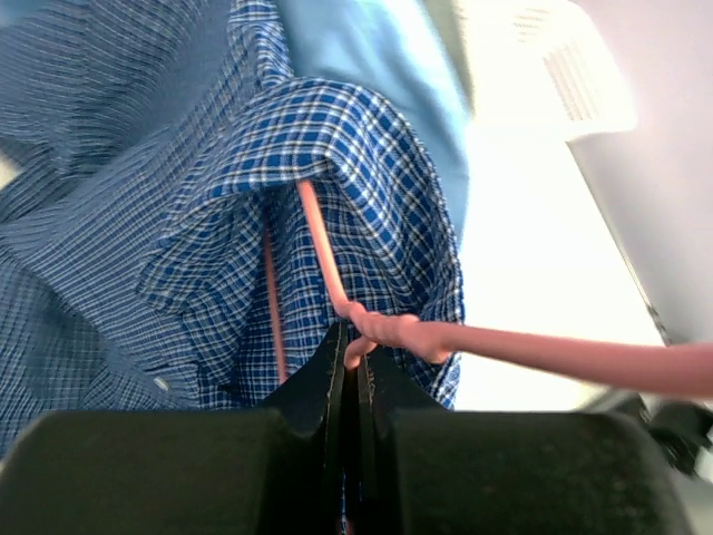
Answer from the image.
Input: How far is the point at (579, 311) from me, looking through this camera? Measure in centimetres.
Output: 70.7 centimetres
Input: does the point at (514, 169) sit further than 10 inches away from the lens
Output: yes
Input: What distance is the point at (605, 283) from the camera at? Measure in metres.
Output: 0.749 metres
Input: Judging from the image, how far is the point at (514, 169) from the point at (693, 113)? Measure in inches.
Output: 11.8 inches
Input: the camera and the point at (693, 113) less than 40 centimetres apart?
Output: no
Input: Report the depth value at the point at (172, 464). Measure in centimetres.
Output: 3.2 centimetres
